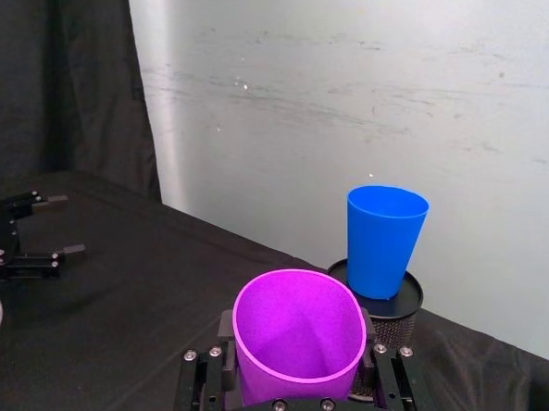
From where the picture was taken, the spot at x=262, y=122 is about 846 mm away.
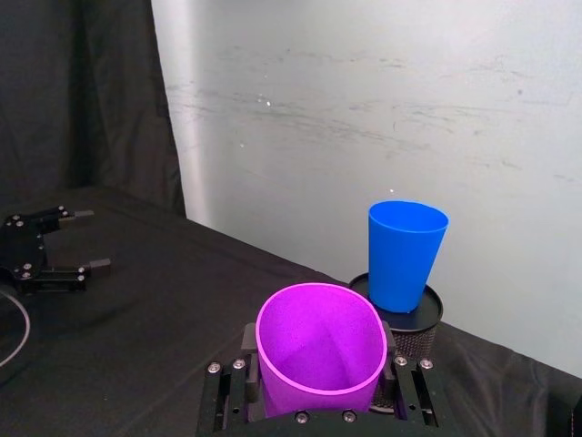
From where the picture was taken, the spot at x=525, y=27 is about 528 mm away.
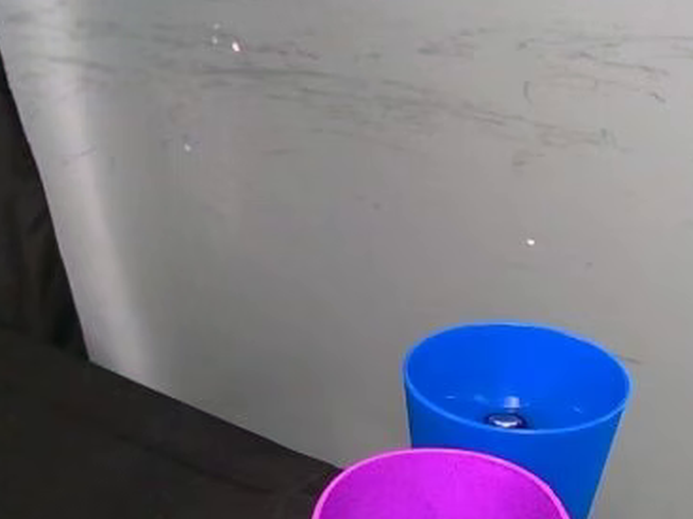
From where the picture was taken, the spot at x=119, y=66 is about 866 mm away.
